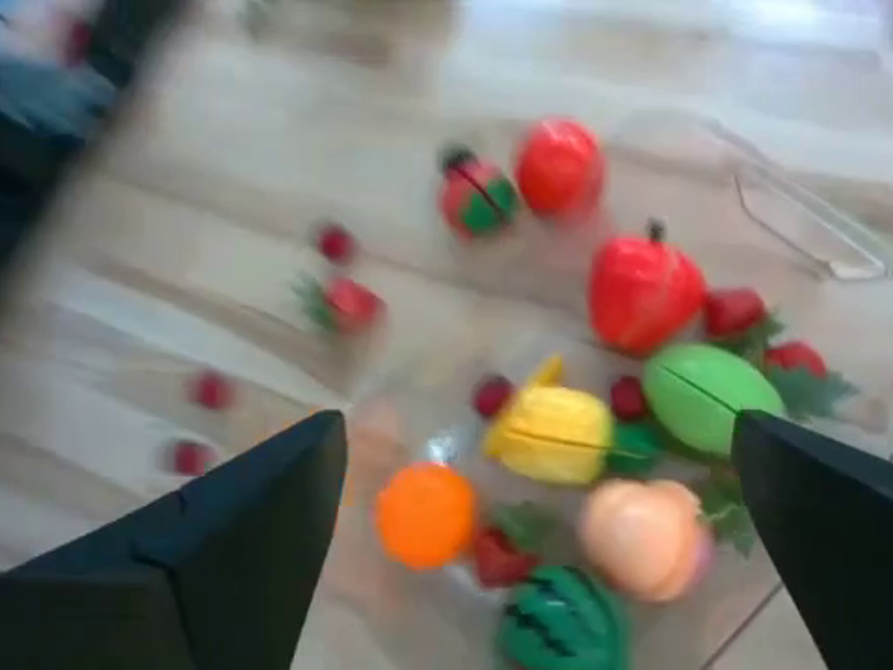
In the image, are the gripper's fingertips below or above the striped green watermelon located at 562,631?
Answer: Above
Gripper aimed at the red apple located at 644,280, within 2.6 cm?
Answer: No
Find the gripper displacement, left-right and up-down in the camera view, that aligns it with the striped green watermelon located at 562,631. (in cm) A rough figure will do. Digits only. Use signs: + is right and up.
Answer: 2, -15
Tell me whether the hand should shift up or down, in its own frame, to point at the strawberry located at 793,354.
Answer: down
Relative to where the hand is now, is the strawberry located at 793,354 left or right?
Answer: right
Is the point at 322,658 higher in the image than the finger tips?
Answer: No
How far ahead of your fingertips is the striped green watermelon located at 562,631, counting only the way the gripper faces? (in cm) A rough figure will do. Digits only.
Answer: 9
